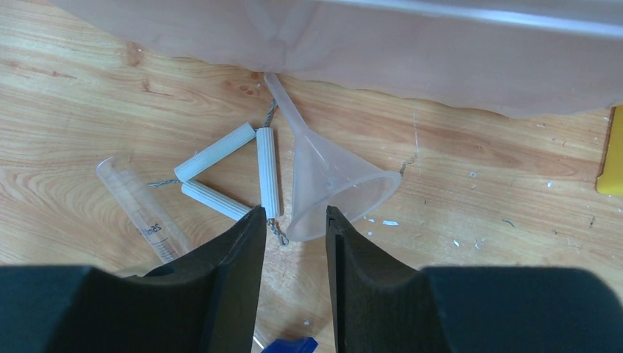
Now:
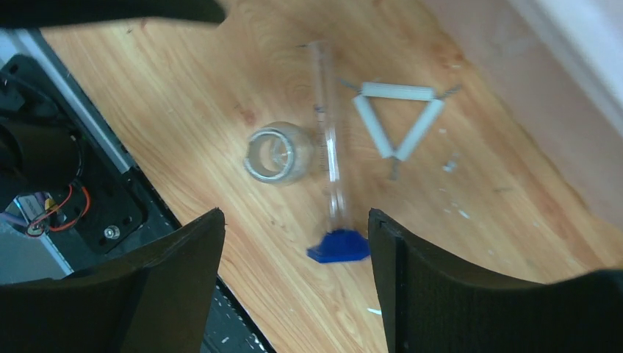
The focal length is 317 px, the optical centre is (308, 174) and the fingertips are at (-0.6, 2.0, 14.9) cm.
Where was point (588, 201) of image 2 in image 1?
[493, 108]
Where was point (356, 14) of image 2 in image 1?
[134, 111]
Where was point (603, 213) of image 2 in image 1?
[517, 109]
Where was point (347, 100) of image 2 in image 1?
[180, 197]
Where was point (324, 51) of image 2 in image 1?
[124, 169]
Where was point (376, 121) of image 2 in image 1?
[218, 195]
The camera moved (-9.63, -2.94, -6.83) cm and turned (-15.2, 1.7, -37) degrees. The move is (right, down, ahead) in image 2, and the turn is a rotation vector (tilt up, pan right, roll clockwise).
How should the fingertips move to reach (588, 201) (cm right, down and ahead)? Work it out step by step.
In image 1: (493, 108)
Lens distortion: small
Corrected for the turn = (493, 108) rotated by (15.2, -1.7, 37) degrees = (517, 152)
Shift in x = 517 - 588 = -71 px
Pixels from centre = 517 - 308 = 209 px
Depth = (focal length · move right - pixels from centre · move ahead) / shift = (317 · (-9.63) - 209 · (-6.83)) / (-71) = (-3052.71 - (-1427.47)) / (-71) = -1625.24 / (-71) = 22.9 cm
Right of the camera ≈ 20.5 cm
Down from the camera ≈ 1.9 cm
Offset = (right, down, depth) - fingertips = (20.5, 1.9, 22.9) - (-0.6, 2.0, 14.9) = (21.1, -0.1, 8.0) cm
Between the fingers? no
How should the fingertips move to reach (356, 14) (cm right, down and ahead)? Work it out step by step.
In image 1: (134, 111)
Lens distortion: small
Corrected for the turn = (134, 111) rotated by (15.2, -1.7, 37) degrees = (210, -95)
Shift in x = 210 - 356 = -146 px
Pixels from centre = 210 - 308 = -98 px
Depth = (focal length · move right - pixels from centre · move ahead) / shift = (317 · (-9.63) - (-98) · (-6.83)) / (-146) = (-3052.71 - 669.34) / (-146) = -3722.05 / (-146) = 25.5 cm
Right of the camera = (x - centre x) · depth / focal length = (356 - 308) · 25.5 / 317 = 3.9 cm
Down from the camera = (y - centre y) · depth / focal length = (14 - 174) · 25.5 / 317 = -12.9 cm
Offset = (right, down, depth) - fingertips = (3.9, -12.9, 25.5) - (-0.6, 2.0, 14.9) = (4.5, -14.9, 10.6) cm
Between the fingers? no
